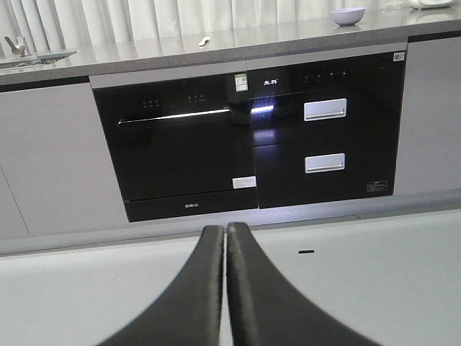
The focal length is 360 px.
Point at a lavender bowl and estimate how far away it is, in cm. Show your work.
Position in the image: (348, 15)
Opposite edges: (332, 18), (363, 15)
Apparent size = √((363 - 332)² + (18 - 15)²) = 31 px
Physical size ≈ 11.5 cm
Distance from the camera = focal length × physical size / apparent size = 360 × 11.5 / 31 = 133.5 cm
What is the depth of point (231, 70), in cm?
133.0
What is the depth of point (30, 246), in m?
1.665
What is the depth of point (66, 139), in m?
1.430
